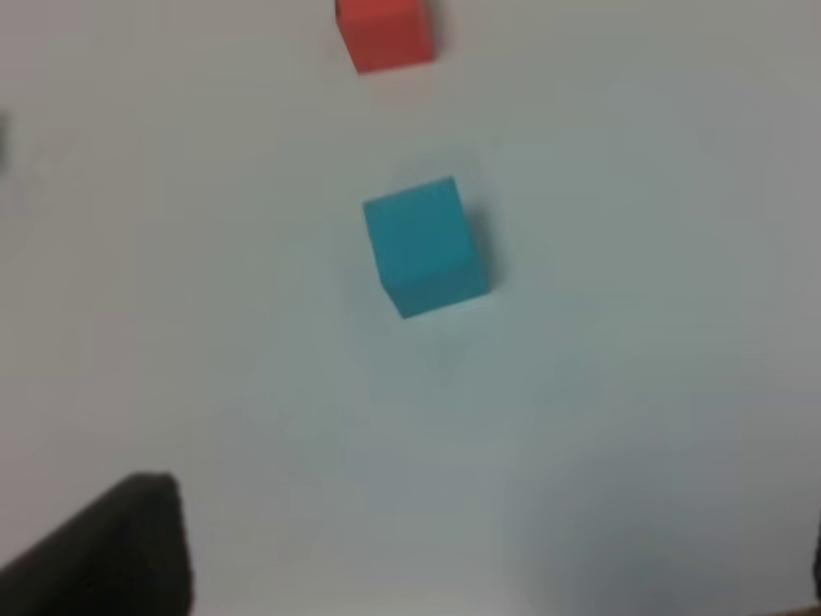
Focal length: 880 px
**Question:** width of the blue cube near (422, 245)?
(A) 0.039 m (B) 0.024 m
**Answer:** (A) 0.039 m

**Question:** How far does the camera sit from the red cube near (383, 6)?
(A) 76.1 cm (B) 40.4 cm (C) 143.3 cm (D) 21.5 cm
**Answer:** (B) 40.4 cm

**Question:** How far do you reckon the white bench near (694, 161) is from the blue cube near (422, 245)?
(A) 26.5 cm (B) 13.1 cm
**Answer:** (B) 13.1 cm

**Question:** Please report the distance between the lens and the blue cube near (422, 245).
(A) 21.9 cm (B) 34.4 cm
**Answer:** (B) 34.4 cm

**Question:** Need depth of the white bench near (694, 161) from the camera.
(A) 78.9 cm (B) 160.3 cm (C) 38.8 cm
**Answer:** (C) 38.8 cm

